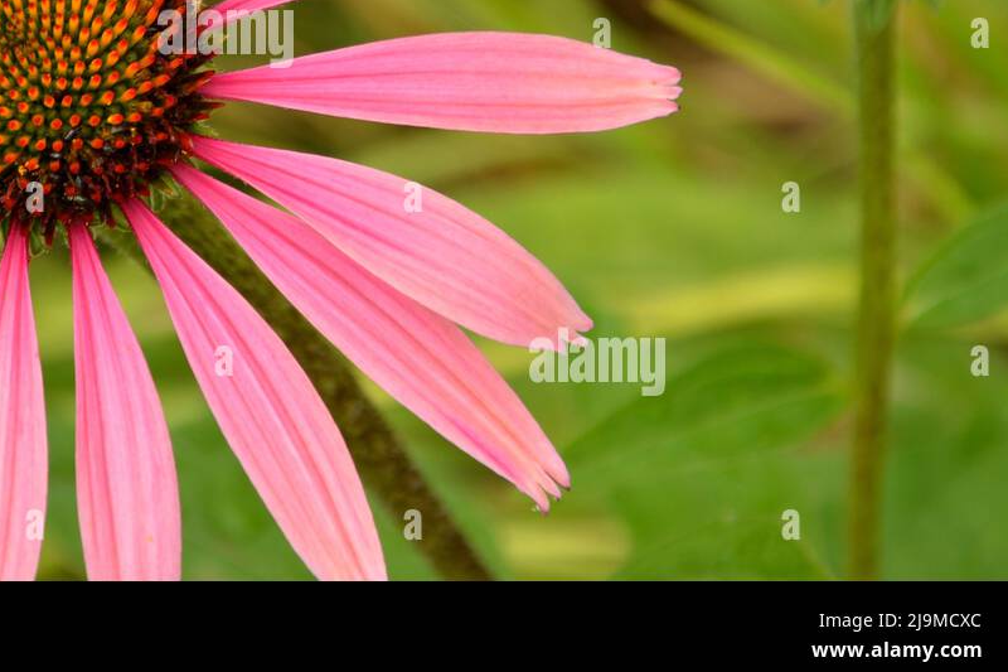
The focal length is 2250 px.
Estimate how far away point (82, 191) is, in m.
0.193
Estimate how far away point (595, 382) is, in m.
0.226
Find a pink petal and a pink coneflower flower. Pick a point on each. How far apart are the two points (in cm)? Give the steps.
Pink petal: at (466, 83), depth ≈ 18.2 cm
Pink coneflower flower: at (49, 100), depth ≈ 19.5 cm
Gap across the image ≈ 3.5 cm
Depth gap = 19.5 − 18.2 = 1.3 cm
Total distance = √(gap across the image² + depth gap²) = √(3.5² + 1.3²) = 3.7 cm
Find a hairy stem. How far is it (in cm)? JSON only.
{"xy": [873, 285], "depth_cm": 20.2}
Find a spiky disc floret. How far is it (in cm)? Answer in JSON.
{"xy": [30, 69], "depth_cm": 19.8}
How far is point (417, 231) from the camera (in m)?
0.180
